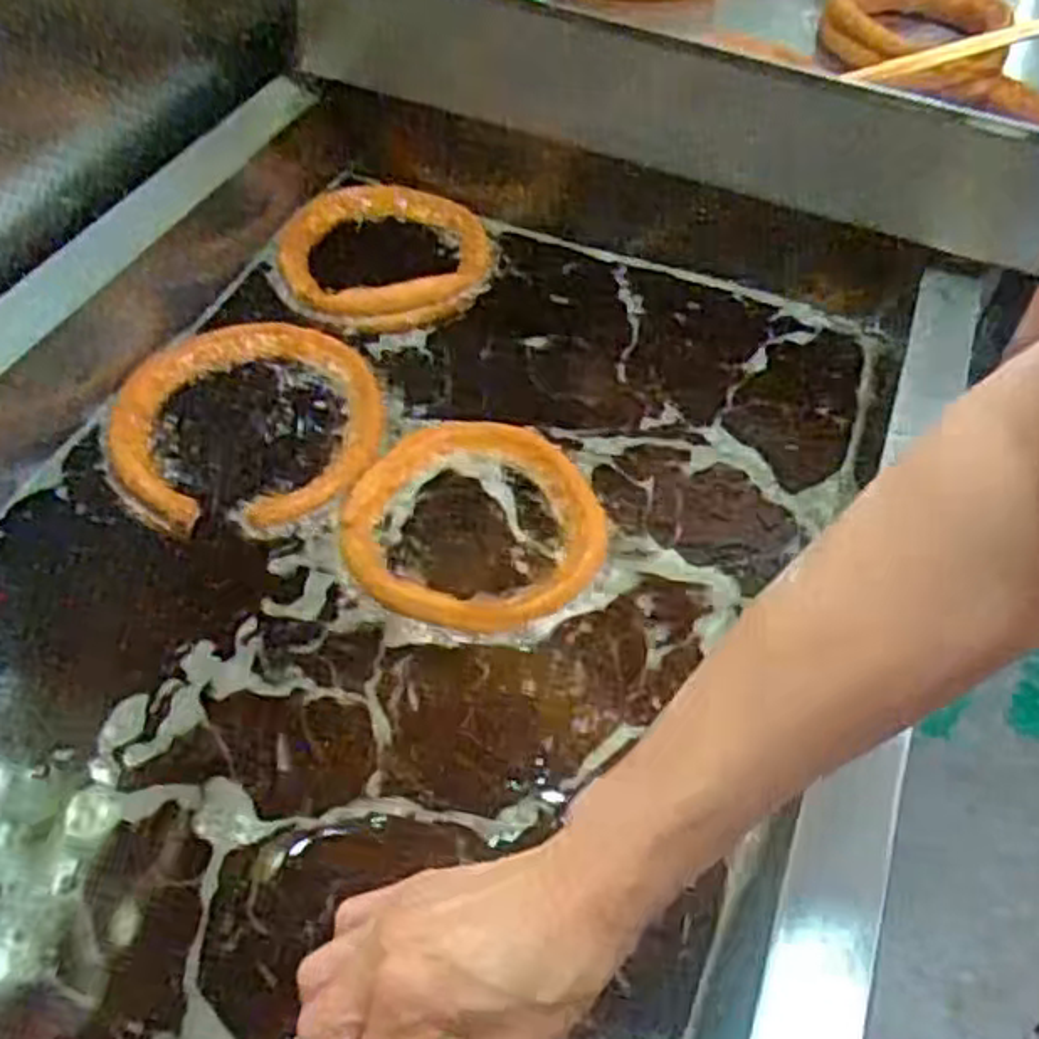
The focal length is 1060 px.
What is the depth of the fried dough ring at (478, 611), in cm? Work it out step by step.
Edge pixels: (339, 527), (608, 527)
Actual span ≈ 16.9 cm
Apparent span = 608 − 339 = 269 px
Distance = focal length × actual span / apparent span = 1060 × 16.9 / 269 = 66.6 cm
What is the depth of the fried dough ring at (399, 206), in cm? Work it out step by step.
Edge pixels: (273, 254), (496, 264)
Actual span ≈ 17.7 cm
Apparent span = √((496 − 273)² + (264 − 254)²) = 223 px
Distance = focal length × actual span / apparent span = 1060 × 17.7 / 223 = 84.1 cm
